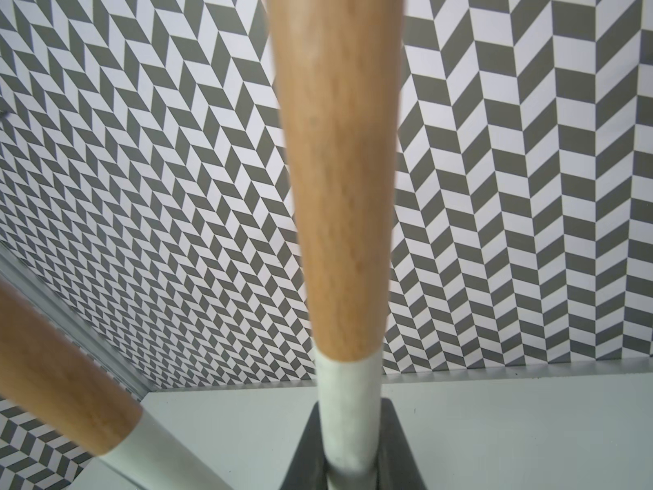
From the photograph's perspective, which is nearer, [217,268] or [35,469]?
[217,268]

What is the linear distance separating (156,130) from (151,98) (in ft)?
0.093

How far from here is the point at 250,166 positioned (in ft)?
0.952

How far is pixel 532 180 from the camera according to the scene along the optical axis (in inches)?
9.17

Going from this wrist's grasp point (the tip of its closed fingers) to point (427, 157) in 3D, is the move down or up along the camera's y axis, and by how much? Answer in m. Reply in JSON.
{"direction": "up", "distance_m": 0.126}

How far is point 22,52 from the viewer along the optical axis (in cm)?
28.9

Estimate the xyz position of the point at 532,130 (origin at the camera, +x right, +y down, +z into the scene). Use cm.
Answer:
(16.2, -8.3, 21.7)

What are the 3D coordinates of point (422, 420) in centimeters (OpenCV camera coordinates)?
(12.0, 20.5, 33.7)

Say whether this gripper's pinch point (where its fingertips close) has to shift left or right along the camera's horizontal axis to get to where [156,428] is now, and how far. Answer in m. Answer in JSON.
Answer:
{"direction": "left", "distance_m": 0.073}

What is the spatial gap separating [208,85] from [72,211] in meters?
0.306

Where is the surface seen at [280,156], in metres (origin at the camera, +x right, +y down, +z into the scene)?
(-0.045, -0.082, 0.277)

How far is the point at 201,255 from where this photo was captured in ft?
1.230

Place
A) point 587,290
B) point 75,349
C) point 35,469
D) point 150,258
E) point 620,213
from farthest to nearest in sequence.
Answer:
point 35,469, point 150,258, point 587,290, point 620,213, point 75,349

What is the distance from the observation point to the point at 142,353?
57.0 cm

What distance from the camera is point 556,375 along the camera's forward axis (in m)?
0.319

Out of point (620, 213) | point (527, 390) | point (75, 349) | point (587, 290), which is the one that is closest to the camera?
point (75, 349)

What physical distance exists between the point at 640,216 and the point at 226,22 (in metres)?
0.374

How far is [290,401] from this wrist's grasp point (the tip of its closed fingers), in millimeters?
399

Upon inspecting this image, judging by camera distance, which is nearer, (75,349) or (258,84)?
(75,349)

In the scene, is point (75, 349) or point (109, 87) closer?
point (75, 349)

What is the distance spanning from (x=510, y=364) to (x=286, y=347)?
303 mm

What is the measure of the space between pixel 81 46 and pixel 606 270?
21.13 inches

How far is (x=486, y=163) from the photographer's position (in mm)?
236

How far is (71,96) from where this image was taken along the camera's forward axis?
300 millimetres

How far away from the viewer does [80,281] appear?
19.53 inches

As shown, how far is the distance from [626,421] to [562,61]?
316 mm

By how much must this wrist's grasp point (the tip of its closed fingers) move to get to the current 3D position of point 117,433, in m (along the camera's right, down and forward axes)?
(-0.078, 0.008, 0.001)
